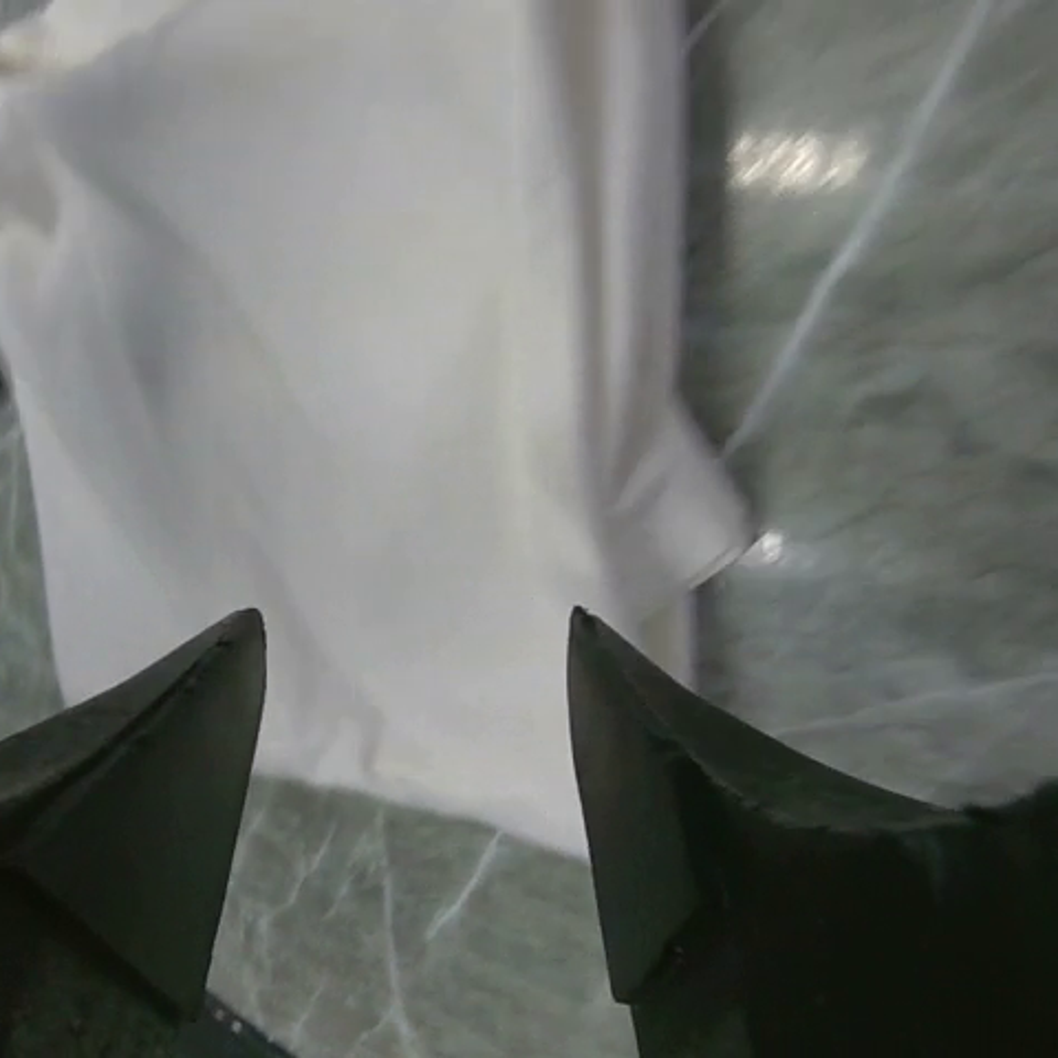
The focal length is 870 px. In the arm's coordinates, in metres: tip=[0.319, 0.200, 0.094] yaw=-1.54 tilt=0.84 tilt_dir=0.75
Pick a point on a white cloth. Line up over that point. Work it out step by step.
White cloth: at (329, 263)
Spot straight below the gripper: (599, 537)
Offset right in the image ≈ -0.088 m
Offset up in the image ≈ 0.062 m
Image right, in the arm's axes = (cos(yaw), sin(yaw)) = (cos(-1.54), sin(-1.54)) = (0.031, -1.000)
Image up, in the arm's axes = (-sin(yaw), cos(yaw)) = (1.000, 0.031)
Move = offset right · image right + offset up · image up = -0.088 · (0.031, -1.000) + 0.062 · (1.000, 0.031) = (0.059, 0.090) m
Goal = tip + move = (0.319, 0.200) + (0.059, 0.090) = (0.378, 0.290) m
Length of the move = √(0.059² + 0.090²) = 0.108 m
Lined up to begin with (within 0.02 m)? 0.108 ≥ 0.02, so no
